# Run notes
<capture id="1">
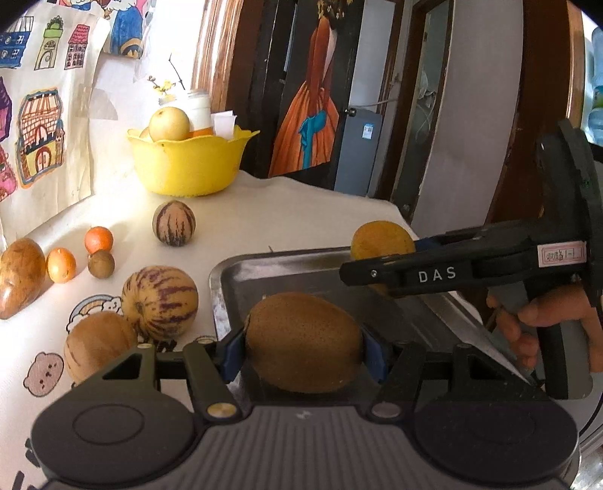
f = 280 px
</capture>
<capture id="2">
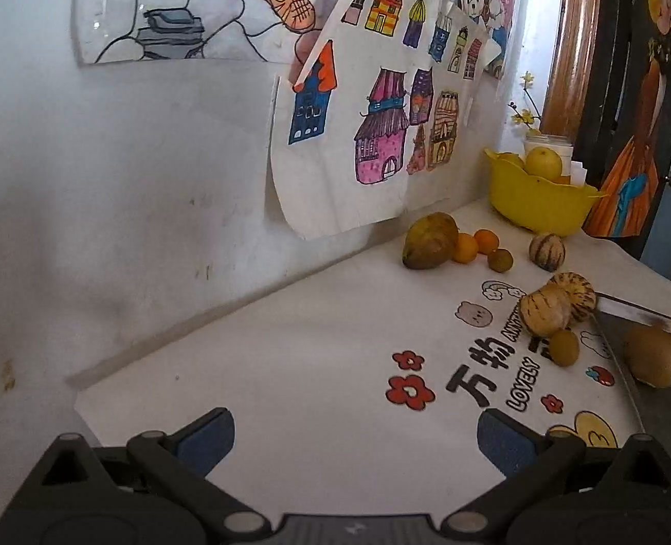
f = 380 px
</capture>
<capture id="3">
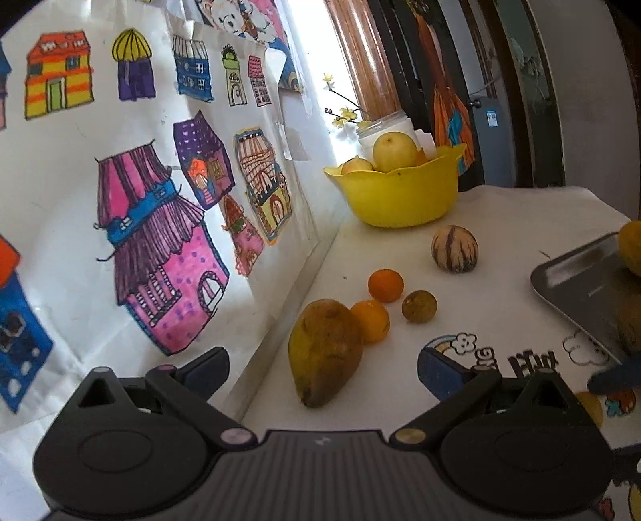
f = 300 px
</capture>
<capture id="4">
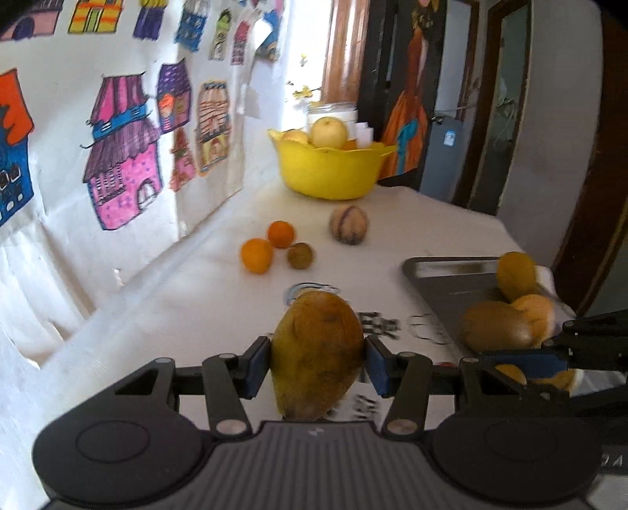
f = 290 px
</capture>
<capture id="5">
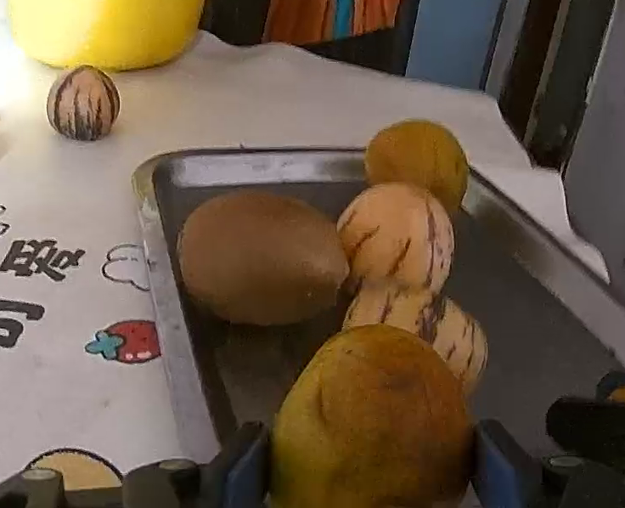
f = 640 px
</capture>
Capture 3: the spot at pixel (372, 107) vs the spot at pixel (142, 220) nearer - The spot at pixel (142, 220).
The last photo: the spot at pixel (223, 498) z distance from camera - 102 millimeters.
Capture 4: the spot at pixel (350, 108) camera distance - 403 millimeters.
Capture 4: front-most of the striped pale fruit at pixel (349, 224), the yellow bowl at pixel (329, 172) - The striped pale fruit.
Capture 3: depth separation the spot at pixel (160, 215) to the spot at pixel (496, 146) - 1366 millimeters.
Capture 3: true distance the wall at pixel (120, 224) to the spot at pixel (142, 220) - 15 millimeters.
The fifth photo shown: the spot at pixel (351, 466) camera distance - 127 millimeters.
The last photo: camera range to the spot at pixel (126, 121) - 411 millimeters.
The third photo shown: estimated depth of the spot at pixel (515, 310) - 208 millimeters.
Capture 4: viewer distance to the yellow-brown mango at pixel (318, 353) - 131 millimeters.
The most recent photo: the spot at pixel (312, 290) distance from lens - 226 millimeters.
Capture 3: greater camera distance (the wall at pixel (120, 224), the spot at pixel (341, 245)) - The spot at pixel (341, 245).
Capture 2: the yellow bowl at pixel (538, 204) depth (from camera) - 499 millimeters.
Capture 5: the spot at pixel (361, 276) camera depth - 241 millimeters.
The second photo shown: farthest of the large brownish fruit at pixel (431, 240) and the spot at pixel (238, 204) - The large brownish fruit at pixel (431, 240).
